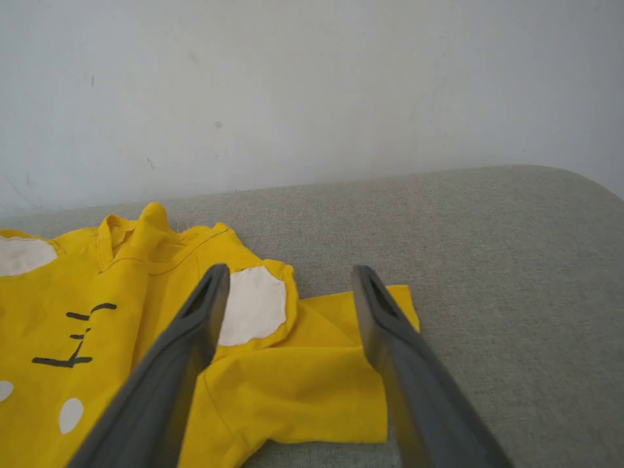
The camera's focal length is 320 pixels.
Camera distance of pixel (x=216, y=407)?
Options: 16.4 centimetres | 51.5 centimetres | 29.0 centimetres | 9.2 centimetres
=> 16.4 centimetres
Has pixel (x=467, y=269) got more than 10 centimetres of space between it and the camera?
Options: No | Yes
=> Yes
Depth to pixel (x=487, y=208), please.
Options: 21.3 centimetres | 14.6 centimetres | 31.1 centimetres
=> 31.1 centimetres
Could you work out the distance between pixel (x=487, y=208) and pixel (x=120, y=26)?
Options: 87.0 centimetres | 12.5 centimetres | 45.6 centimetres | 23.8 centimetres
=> 45.6 centimetres
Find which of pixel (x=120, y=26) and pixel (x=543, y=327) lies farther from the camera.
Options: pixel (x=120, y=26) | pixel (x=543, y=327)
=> pixel (x=120, y=26)
